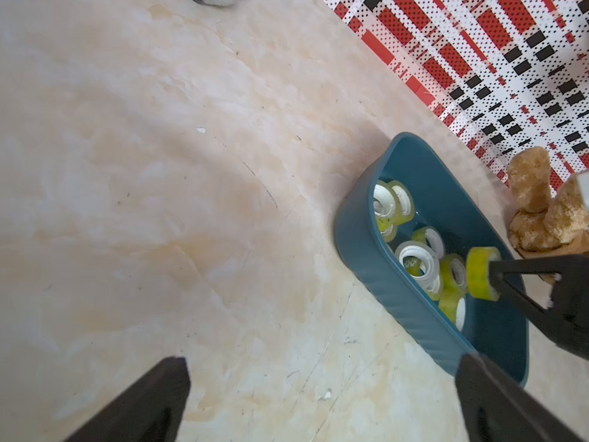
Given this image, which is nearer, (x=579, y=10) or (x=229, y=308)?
(x=229, y=308)

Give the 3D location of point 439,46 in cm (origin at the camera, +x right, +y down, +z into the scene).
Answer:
(25.1, -28.1, 47.0)

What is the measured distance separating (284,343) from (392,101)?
0.377 m

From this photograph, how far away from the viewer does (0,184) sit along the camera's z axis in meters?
0.171

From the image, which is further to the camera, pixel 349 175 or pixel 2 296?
pixel 349 175

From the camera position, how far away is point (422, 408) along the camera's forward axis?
280 mm

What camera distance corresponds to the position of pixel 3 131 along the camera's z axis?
7.03 inches

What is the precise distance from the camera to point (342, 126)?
351mm

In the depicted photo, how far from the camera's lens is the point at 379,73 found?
0.451 m

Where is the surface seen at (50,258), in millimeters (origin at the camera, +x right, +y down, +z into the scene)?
(-131, 19, 172)

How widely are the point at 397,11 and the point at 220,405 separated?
0.540 meters

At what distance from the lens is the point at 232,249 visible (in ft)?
0.748

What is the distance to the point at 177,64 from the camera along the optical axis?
25.2 cm

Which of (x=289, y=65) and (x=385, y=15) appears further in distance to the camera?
(x=385, y=15)

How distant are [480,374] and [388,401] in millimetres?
211

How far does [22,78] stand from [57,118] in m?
0.029

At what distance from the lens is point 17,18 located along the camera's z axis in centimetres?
19.9

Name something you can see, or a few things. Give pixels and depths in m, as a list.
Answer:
- table [81, 173]: 0.192 m
